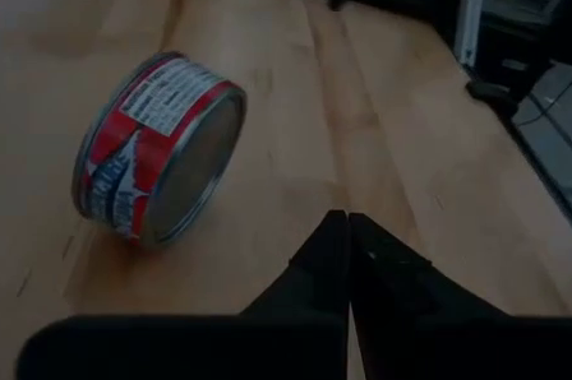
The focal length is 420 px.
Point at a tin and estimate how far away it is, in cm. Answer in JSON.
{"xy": [161, 138], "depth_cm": 15.2}
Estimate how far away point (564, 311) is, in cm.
25.5
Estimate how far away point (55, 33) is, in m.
0.299
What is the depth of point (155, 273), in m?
0.191
